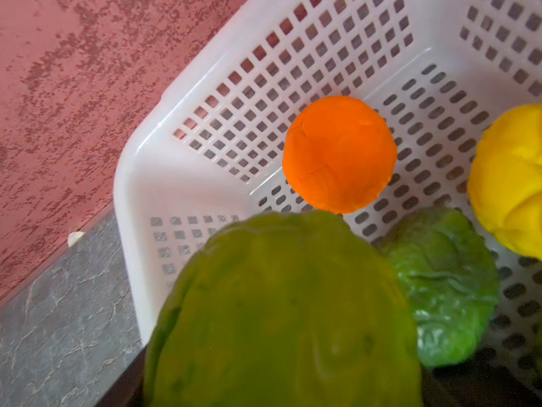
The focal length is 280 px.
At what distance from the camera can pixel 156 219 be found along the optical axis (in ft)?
0.596

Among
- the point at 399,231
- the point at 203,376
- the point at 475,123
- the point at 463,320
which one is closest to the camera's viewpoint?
the point at 203,376

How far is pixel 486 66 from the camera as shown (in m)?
0.170

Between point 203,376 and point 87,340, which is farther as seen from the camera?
point 87,340

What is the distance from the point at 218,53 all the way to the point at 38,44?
145 mm

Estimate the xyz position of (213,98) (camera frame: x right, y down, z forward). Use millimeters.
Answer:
(-38, -65, 178)

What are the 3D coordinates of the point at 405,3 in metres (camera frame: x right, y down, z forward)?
(0.085, -0.119, 0.166)

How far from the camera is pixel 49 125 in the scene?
24.9 cm

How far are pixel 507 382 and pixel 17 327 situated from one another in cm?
57.1

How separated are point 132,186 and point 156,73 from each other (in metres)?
0.126

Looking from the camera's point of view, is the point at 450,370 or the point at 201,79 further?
the point at 201,79

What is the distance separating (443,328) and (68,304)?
425mm

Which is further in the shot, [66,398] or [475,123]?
[66,398]

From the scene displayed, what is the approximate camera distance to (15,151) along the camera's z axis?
258mm

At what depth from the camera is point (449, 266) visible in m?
0.128

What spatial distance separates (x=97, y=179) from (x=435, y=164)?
0.360 meters

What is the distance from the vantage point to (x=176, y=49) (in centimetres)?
23.8

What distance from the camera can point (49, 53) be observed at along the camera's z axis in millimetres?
199

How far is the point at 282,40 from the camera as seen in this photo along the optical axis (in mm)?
161

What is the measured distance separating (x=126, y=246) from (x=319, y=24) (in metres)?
0.171

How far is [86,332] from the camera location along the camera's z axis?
13.59 inches

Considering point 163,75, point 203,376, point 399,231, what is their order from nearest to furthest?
point 203,376
point 399,231
point 163,75

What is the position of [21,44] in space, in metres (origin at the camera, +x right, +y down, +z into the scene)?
(-0.178, -0.106, 0.187)
